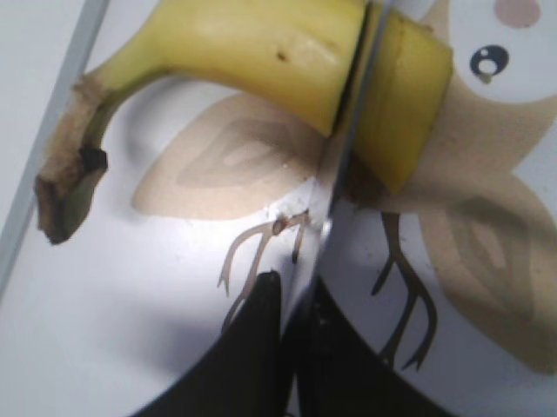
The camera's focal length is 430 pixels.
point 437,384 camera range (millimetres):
124
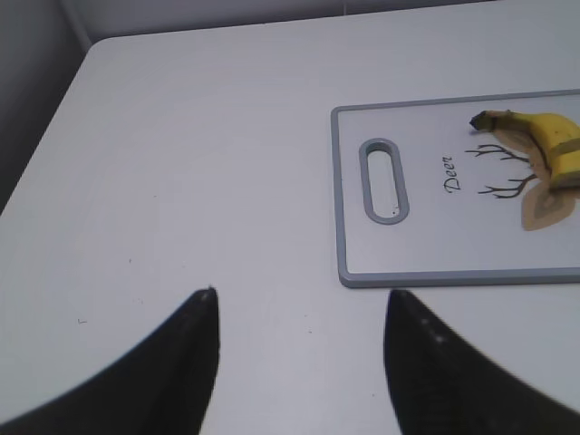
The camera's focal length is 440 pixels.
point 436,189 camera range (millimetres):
419
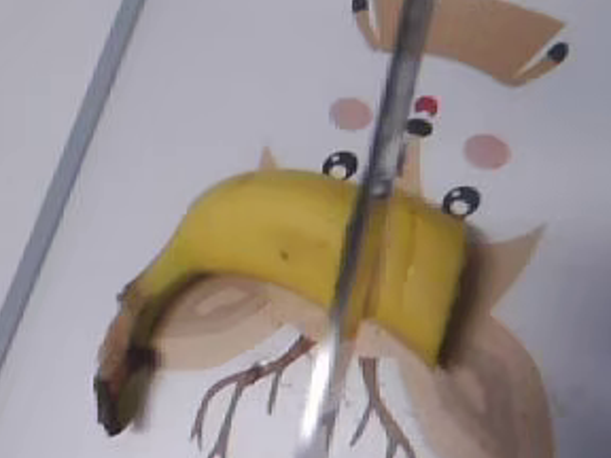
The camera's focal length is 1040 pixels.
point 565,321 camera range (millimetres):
299
